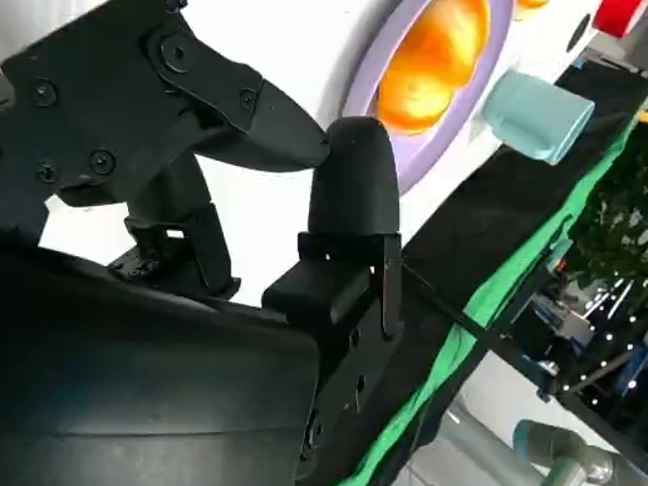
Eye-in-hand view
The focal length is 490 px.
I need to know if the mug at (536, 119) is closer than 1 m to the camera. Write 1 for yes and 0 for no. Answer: 1
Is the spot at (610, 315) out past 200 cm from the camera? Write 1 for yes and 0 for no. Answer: 1
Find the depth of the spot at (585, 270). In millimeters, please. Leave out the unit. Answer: 3523
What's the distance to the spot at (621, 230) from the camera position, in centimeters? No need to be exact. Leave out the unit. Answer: 326
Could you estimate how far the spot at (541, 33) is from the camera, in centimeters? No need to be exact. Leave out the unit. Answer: 54
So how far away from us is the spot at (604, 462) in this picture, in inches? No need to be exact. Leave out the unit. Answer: 52
